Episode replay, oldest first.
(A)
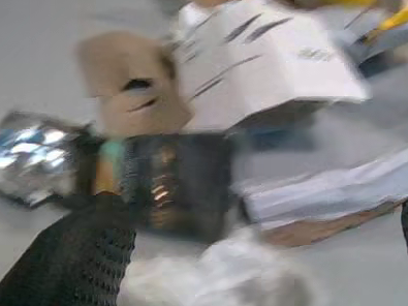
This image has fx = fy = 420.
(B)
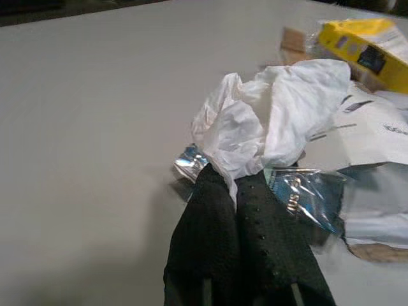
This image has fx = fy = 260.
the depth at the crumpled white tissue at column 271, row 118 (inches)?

The crumpled white tissue at column 271, row 118 lies at roughly 3.8 in from the camera.

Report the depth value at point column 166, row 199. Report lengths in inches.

The image puts point column 166, row 199 at a depth of 7.6 in.

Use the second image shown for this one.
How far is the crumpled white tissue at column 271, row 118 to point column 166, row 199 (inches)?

The crumpled white tissue at column 271, row 118 and point column 166, row 199 sit about 4.8 in from each other.

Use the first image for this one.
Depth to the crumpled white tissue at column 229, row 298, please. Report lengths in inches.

The crumpled white tissue at column 229, row 298 appears at a camera distance of 6.5 in.

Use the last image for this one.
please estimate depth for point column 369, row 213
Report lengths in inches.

The distance from the camera to point column 369, row 213 is 7.3 in.

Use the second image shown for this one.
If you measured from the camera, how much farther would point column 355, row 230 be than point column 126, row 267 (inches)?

The camera's distance to point column 355, row 230 is greater than its distance to point column 126, row 267 by 1.0 in.

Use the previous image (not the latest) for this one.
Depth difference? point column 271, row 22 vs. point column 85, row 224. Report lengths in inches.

Seen from the camera, point column 271, row 22 lies further off than point column 85, row 224 by about 7.2 in.

